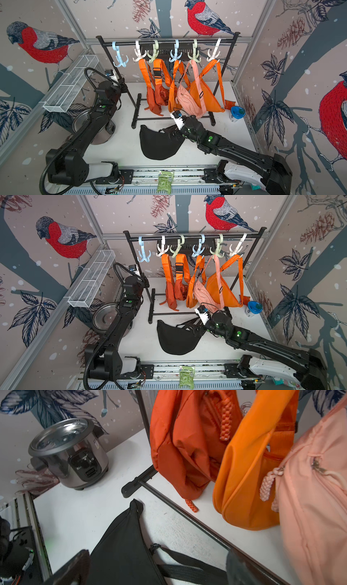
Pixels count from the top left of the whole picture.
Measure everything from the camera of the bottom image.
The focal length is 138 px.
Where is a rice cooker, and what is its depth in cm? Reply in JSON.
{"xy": [71, 456], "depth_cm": 40.5}
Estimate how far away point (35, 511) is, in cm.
49.1
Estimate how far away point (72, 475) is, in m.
0.44
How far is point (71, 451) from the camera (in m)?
0.40
